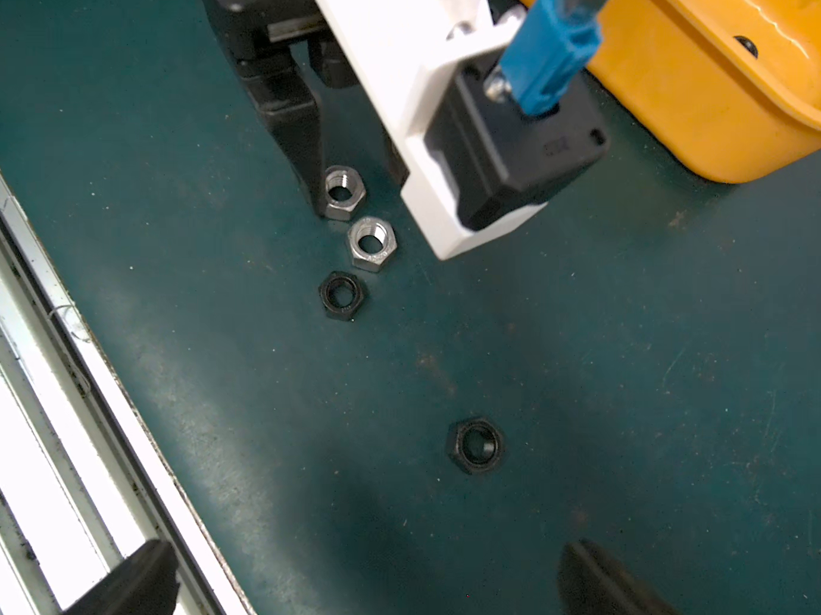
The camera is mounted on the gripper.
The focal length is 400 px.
Q1. Jaw opening for the black nut seen at column 474, row 446?
A: 16 millimeters B: 29 millimeters
A1. B

Q2. From where this photo was taken, how far away is the shallow yellow box?
A: 214 millimeters B: 425 millimeters
A2. A

Q3. For the log: distance between the silver nut seen at column 375, row 228 and the black nut seen at column 474, row 446?
A: 187 millimeters B: 119 millimeters
A3. B

